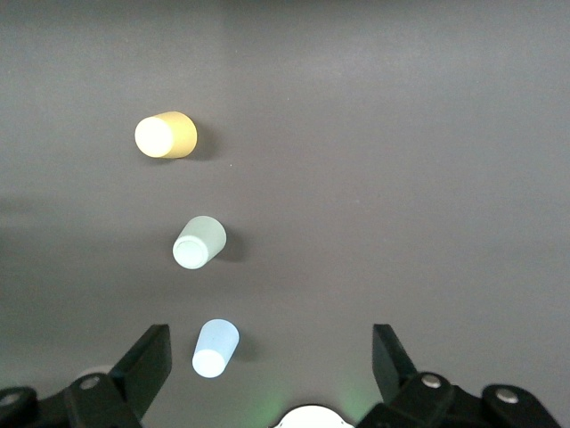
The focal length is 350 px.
[request] Depth ordering question: point [514, 275] in front of point [412, 61] relative to the camera? Yes or no?
[reply] no
[request] Depth ordering question: point [280, 267] in front of point [352, 37] relative to the camera? Yes or no?
[reply] no
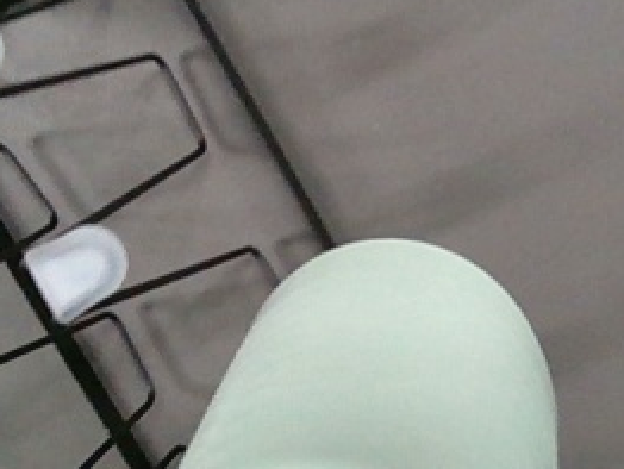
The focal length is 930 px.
[request] Depth ordering question: point [186, 244] in front of point [520, 363] relative to the camera? Yes or no?
[reply] no
[request] Depth ordering question: point [348, 229] in front of point [375, 379] relative to the camera? Yes or no?
[reply] no
